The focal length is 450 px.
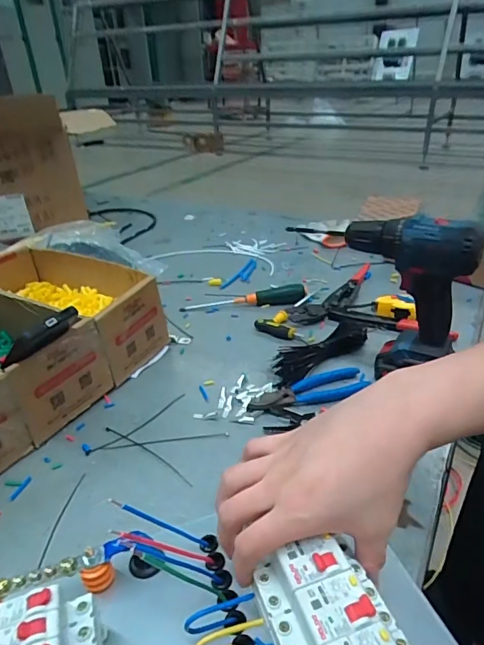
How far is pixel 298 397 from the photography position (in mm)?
571

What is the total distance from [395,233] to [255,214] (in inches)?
33.43

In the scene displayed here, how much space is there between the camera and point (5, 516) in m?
0.456

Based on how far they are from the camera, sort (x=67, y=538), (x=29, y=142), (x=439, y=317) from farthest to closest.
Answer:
(x=29, y=142), (x=439, y=317), (x=67, y=538)

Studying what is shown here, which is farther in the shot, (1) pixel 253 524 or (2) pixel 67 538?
(2) pixel 67 538

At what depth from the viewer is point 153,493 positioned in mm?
465

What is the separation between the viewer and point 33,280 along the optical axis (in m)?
0.805

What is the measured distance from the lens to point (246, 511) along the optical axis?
31.8 centimetres

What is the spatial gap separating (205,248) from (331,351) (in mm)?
563

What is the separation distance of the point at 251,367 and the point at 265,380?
0.038m

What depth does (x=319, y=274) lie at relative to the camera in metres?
0.947

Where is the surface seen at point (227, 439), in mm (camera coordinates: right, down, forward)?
(-17, 138, 528)

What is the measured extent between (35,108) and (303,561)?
44.95 inches

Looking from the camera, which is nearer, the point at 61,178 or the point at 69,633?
the point at 69,633

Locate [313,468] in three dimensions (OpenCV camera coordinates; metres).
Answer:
(0.049, 0.099, 0.300)

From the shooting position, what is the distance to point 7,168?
3.603 ft

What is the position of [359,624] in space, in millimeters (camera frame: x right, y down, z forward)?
(71, 183, 262)

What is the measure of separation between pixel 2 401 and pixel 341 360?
430mm

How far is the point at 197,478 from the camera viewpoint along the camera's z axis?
480 millimetres

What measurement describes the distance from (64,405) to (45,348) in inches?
3.38

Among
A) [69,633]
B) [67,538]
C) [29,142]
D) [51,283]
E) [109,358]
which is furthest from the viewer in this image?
[29,142]

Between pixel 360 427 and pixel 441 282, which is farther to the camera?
pixel 441 282

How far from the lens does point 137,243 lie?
4.086 ft
